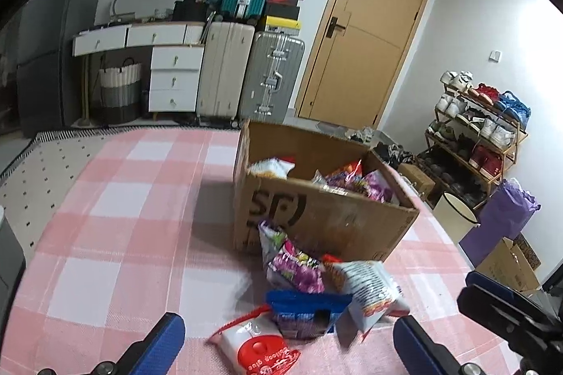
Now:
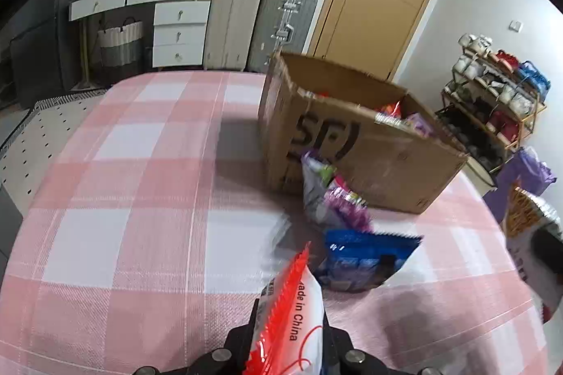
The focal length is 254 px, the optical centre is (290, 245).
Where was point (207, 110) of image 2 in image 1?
[189, 172]
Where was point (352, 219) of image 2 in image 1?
[299, 279]
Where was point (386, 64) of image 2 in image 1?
[372, 107]
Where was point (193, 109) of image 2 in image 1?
[177, 171]
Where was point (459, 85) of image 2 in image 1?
[442, 124]
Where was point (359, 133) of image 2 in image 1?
[306, 202]
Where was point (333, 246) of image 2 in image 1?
[273, 303]
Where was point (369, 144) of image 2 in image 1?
[317, 211]
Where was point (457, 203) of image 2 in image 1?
[423, 249]
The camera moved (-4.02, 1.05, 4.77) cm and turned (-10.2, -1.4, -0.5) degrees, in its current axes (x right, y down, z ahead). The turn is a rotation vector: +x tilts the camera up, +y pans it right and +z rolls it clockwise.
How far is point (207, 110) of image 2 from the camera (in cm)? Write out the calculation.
Same point in image 1: (189, 172)
Lens distortion: too large to triangulate
Depth by eye ≈ 37.5 cm
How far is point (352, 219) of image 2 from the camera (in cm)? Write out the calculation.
Same point in image 1: (299, 279)
Lens distortion: small
With the camera's turn undone = (299, 279) rotated by (10.2, 1.4, 0.5) degrees = (305, 234)
Disparity in x = 305 − 352 = -47 px
Pixels from centre = 305 − 290 = 15 px
Depth = (focal length × move right − pixels from centre × move ahead) ÷ disparity = (254 × (-4.02) − 15 × 4.77) ÷ (-47) = (-1021.08 − 71.55) ÷ (-47) = -1092.63 ÷ (-47) = 23.2 cm
